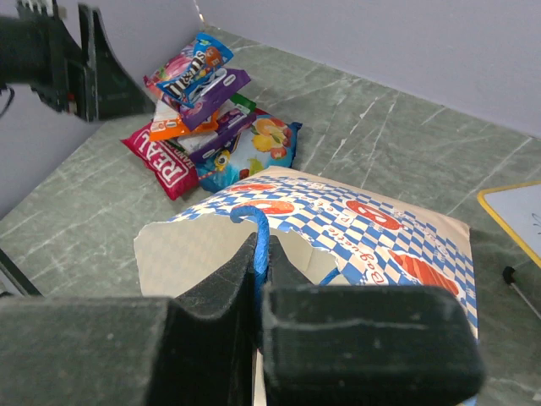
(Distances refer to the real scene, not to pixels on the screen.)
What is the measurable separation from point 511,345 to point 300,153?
43.2 centimetres

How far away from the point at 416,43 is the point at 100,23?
1.653 feet

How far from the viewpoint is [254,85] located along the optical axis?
2.424ft

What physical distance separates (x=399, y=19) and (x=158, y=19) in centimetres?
55.9

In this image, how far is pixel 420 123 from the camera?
2.029ft

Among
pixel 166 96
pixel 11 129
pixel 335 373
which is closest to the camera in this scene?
pixel 335 373

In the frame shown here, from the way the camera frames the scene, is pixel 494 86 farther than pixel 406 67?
No

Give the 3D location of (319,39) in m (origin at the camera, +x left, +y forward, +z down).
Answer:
(-0.089, 0.697, -0.340)

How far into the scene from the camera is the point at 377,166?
1.936 ft

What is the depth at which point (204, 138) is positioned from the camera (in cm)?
56.0

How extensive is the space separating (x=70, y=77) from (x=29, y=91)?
454 mm

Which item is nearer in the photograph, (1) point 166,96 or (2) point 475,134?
(1) point 166,96

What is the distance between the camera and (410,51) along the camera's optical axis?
59.2cm

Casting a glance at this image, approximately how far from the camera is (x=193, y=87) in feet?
1.66

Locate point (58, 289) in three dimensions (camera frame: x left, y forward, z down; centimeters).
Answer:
(38.3, 57.7, 15.6)

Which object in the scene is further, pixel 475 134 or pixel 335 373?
pixel 475 134

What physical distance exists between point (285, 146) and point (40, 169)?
549mm

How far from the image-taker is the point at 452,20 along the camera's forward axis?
0.51m

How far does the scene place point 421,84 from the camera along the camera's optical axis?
2.067 feet

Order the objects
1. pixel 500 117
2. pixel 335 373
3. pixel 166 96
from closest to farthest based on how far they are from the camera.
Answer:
pixel 335 373 < pixel 166 96 < pixel 500 117

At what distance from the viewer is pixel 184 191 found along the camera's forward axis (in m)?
0.61

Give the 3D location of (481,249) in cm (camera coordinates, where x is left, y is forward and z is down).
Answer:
(-30.7, 49.3, 7.4)

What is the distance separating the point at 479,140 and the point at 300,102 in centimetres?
34.2
